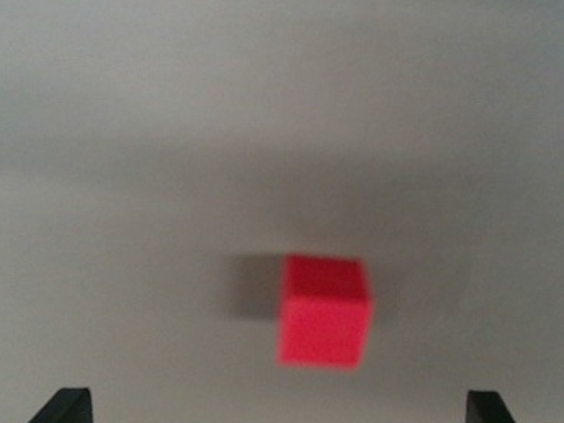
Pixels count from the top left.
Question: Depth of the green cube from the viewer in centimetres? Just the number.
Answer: green cube not visible

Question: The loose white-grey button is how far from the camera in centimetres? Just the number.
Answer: not in this picture

Question: For this image, determine the depth of the spot at pixel 402,173. Measure in centimetres. Just the number.
Answer: 27

Question: Taking depth into account, what's the distance between the spot at pixel 558,306 and the spot at pixel 210,332 in centimetres? Just the number.
Answer: 17

